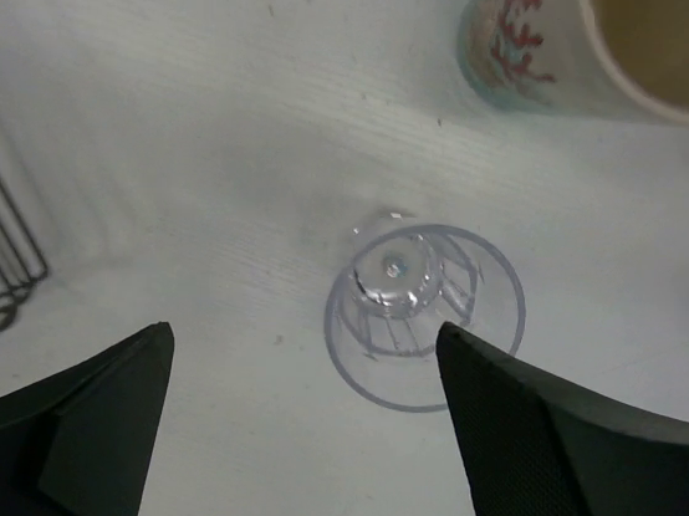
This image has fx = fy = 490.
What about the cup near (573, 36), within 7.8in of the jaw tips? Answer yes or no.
yes

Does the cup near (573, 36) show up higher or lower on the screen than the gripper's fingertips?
higher

